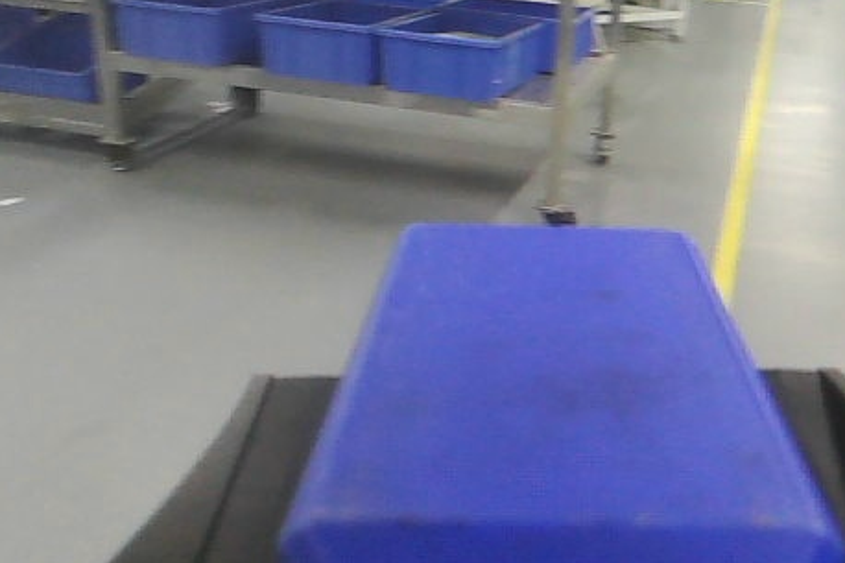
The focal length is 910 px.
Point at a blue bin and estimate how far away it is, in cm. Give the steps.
Pixel: (556, 466)
Endpoints: (318, 442), (794, 442)
Span in the image = 794 - 318 = 476 px
True span ≈ 4.2 cm
Depth = focal length * true span / span in the image = 910 * 4.2 / 476 = 8.0 cm
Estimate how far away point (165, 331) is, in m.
1.960
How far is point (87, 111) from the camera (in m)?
2.545
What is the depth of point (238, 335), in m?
1.965
